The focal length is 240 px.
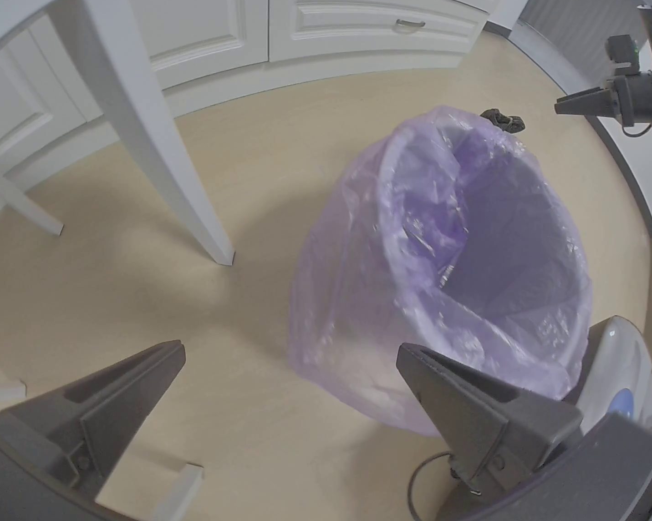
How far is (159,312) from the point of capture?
297mm

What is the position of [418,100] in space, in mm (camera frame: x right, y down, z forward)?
(276, -437, 563)

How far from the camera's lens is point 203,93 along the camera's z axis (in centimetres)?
38.1

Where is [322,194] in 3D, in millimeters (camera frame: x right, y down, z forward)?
(-5, -119, 412)

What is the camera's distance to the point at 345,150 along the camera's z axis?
0.45 metres

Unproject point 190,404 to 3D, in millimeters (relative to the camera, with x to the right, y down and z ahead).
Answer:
(-182, 211, 273)

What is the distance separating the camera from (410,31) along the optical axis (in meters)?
0.46

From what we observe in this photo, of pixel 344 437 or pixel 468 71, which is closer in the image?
pixel 344 437

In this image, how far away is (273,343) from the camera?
1.065 ft

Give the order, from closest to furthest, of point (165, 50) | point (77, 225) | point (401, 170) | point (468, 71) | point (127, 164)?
point (401, 170) < point (165, 50) < point (77, 225) < point (127, 164) < point (468, 71)

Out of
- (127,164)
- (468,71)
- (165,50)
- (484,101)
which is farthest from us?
(468,71)

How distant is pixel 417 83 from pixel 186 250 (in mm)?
781

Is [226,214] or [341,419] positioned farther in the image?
[226,214]

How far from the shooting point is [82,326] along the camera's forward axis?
25.6 centimetres

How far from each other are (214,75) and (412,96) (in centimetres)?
52.8

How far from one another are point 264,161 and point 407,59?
0.59m

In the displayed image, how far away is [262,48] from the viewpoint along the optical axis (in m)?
0.35

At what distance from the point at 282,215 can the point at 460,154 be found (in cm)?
27.7

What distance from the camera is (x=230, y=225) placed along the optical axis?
36.0 centimetres

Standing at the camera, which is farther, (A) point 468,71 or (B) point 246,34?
(A) point 468,71

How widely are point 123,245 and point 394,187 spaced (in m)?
0.42

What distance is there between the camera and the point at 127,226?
1.043ft

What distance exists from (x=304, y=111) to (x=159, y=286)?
18.25 inches
